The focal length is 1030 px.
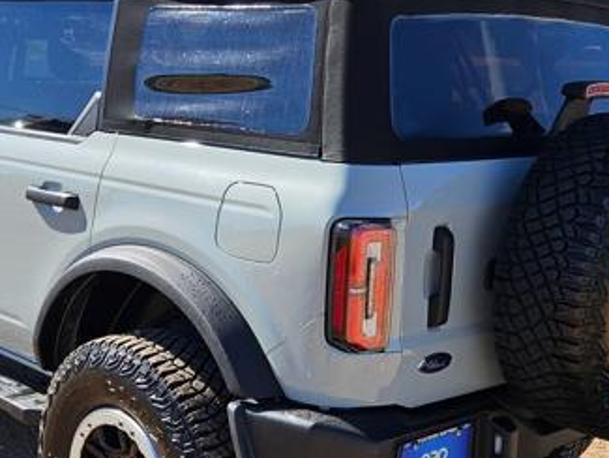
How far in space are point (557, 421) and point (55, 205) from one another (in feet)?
5.44

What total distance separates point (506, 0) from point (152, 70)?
108cm

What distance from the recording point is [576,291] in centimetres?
260

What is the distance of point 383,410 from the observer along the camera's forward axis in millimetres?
2687

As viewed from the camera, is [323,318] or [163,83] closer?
[323,318]

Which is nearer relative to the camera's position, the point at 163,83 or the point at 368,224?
the point at 368,224

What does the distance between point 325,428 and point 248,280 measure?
435mm

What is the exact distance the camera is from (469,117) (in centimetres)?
291

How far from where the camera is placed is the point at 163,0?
10.4 ft

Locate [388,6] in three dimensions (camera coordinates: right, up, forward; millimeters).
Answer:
(219, 580, 2722)

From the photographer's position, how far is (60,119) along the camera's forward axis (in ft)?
11.5

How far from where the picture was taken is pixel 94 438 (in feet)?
10.2

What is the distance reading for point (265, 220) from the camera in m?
2.65

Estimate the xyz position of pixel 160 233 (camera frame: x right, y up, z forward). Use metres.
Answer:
(-0.41, -0.01, 2.94)

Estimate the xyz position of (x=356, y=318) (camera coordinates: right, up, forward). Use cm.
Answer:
(13, -22, 255)

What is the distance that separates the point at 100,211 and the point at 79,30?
0.74m

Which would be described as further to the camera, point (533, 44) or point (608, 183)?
point (533, 44)

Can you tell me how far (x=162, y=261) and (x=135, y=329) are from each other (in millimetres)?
492

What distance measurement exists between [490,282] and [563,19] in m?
0.99

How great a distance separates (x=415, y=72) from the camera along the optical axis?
9.15 feet

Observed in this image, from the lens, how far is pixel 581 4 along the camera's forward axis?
3391 mm
